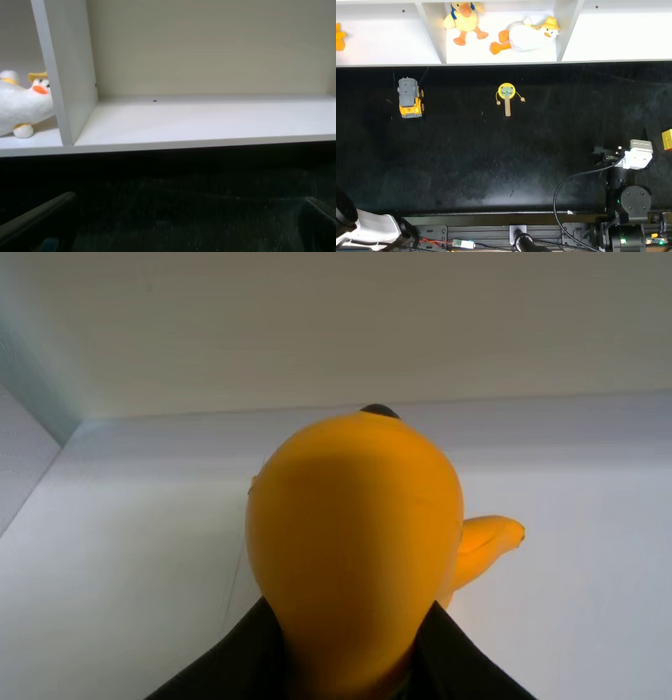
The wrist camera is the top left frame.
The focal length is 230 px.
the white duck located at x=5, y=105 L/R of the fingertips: Left.
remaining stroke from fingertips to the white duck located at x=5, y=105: 184 millimetres.
